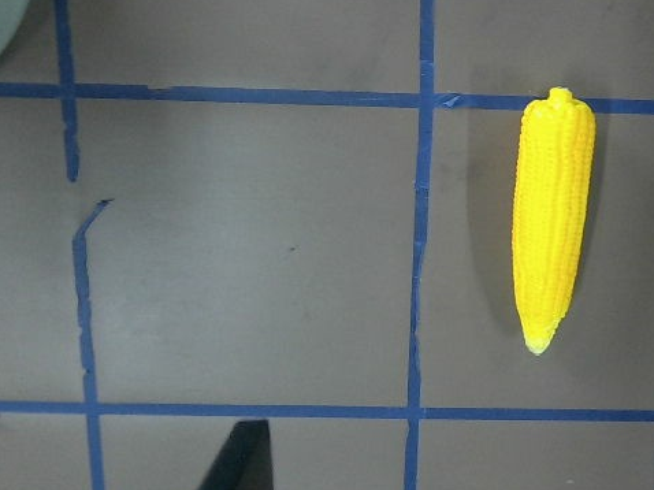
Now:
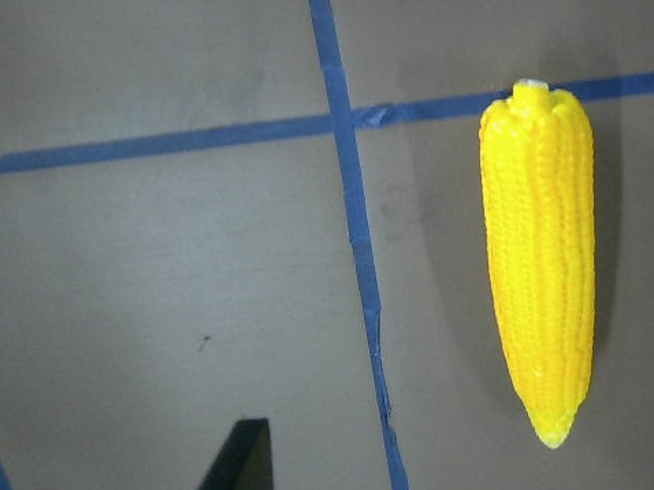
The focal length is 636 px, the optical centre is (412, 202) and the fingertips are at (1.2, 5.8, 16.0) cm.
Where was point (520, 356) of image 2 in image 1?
[528, 274]
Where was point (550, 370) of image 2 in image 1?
[549, 284]
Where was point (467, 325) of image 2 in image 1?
[485, 260]
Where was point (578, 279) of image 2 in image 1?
[576, 221]
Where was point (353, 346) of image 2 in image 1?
[401, 269]
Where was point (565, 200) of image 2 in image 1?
[577, 164]
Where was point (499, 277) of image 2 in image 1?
[524, 215]
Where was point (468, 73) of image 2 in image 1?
[516, 81]
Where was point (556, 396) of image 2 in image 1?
[549, 306]
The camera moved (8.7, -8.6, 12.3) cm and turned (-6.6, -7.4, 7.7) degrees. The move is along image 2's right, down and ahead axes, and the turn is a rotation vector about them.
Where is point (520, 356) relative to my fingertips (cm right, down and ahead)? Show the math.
In image 1: (528, 274)
Lens distortion: small
Without the rotation = (528, 274) rotated by (6.6, 7.4, -7.7) degrees = (618, 179)
Shift in y = 179 - 356 = -177 px
Pixels from centre = 179 - 202 = -23 px
Depth = (focal length * move down - pixels from centre * move ahead) / shift = (636 * (-8.6) - (-23) * 12.3) / (-177) = (-5469.6 - (-282.9)) / (-177) = -5186.7 / (-177) = 29.3 cm
Right of the camera = (x - centre x) * depth / focal length = (520 - 412) * 29.3 / 636 = 5.0 cm
Down from the camera = (y - centre y) * depth / focal length = (356 - 202) * 29.3 / 636 = 7.1 cm
Offset = (right, down, depth) - fingertips = (5.0, 7.1, 29.3) - (1.2, 5.8, 16.0) = (3.8, 1.3, 13.3) cm
Between the fingers? no
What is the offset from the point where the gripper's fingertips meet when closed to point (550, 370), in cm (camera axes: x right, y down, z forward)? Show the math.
In image 1: (549, 284)
Lens distortion: small
Without the rotation = (549, 284) rotated by (6.6, 7.4, -7.7) degrees = (642, 187)
Shift in y = 187 - 370 = -183 px
Pixels from centre = 187 - 202 = -15 px
Depth = (focal length * move down - pixels from centre * move ahead) / shift = (636 * (-8.6) - (-15) * 12.3) / (-183) = (-5469.6 - (-184.5)) / (-183) = -5285.1 / (-183) = 28.9 cm
Right of the camera = (x - centre x) * depth / focal length = (550 - 412) * 28.9 / 636 = 6.3 cm
Down from the camera = (y - centre y) * depth / focal length = (370 - 202) * 28.9 / 636 = 7.6 cm
Offset = (right, down, depth) - fingertips = (6.3, 7.6, 28.9) - (1.2, 5.8, 16.0) = (5.1, 1.8, 12.9) cm
Between the fingers? no
